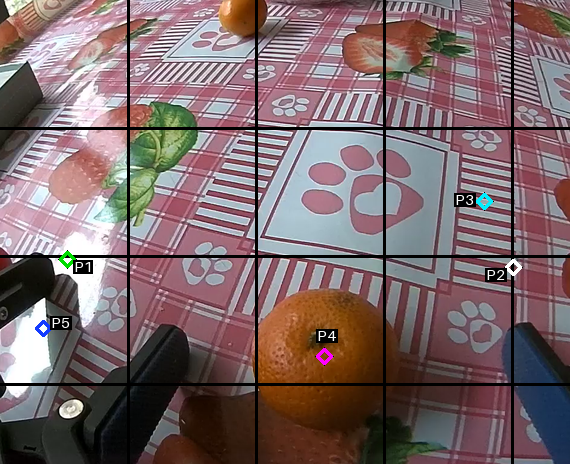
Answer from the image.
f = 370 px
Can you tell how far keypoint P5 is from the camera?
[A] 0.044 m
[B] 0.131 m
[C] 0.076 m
[B]

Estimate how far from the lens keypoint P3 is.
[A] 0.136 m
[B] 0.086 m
[A]

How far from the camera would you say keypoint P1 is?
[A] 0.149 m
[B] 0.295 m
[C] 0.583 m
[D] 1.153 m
[A]

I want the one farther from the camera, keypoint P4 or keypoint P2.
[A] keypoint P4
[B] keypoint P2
[B]

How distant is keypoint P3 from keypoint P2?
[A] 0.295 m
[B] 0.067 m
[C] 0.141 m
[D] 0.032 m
[D]

